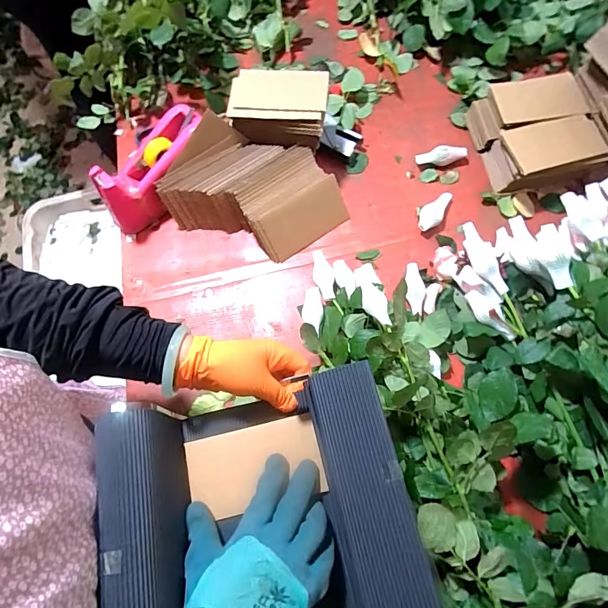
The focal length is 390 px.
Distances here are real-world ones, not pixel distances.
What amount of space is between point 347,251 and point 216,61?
47.4 cm

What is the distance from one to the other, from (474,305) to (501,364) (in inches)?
3.42

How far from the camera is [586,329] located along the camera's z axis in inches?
17.97

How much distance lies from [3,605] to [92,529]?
0.10 metres

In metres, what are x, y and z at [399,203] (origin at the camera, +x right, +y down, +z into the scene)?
(0.158, -0.166, 0.643)

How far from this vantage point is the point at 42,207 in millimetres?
1179

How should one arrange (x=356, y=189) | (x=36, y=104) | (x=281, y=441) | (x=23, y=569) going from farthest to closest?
(x=36, y=104), (x=356, y=189), (x=281, y=441), (x=23, y=569)

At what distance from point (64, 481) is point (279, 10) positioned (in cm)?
84.2

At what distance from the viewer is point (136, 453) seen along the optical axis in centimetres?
33.4

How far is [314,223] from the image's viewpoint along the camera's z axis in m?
0.60

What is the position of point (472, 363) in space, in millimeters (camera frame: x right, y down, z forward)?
(236, 83, 541)

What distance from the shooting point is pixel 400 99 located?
717mm

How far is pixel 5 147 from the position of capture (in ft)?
5.34

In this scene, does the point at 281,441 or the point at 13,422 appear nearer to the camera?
the point at 13,422

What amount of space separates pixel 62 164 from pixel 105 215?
0.66 m

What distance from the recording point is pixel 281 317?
0.58m

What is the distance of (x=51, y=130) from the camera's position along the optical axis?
1.69m

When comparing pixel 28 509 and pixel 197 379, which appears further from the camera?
pixel 197 379

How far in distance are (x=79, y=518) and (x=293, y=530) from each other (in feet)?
0.56

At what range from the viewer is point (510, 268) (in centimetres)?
53.7

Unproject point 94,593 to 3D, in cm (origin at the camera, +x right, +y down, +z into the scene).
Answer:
(-15.3, 21.2, 28.3)

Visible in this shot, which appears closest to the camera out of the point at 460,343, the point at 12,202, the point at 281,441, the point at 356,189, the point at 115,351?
the point at 115,351

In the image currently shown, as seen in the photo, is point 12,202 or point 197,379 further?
point 12,202
